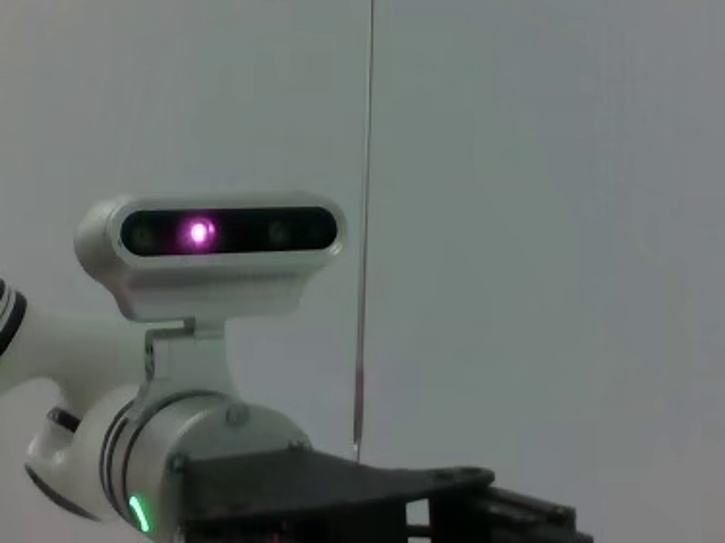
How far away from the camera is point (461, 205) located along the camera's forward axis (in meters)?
0.739

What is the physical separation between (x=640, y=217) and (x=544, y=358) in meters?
0.110

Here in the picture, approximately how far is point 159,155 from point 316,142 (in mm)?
97

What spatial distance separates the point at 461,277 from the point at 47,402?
0.269 meters

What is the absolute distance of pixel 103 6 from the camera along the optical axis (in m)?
0.707

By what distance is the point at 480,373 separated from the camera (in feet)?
2.454

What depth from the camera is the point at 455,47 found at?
2.403 ft

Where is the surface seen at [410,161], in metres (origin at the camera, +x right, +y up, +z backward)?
(0.030, 0.069, -0.733)

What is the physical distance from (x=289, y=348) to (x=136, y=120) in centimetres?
16.9

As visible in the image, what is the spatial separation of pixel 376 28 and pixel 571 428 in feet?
0.931

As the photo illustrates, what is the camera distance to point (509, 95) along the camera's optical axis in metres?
0.738

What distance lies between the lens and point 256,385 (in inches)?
28.80

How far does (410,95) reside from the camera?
0.731 metres

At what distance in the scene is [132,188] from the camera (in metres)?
0.716

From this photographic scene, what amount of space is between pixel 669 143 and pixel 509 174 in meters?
0.106

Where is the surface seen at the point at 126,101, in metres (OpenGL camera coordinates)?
(-0.144, 0.104, -0.712)

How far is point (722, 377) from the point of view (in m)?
0.769

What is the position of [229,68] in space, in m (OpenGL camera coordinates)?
(-0.082, 0.125, -0.717)
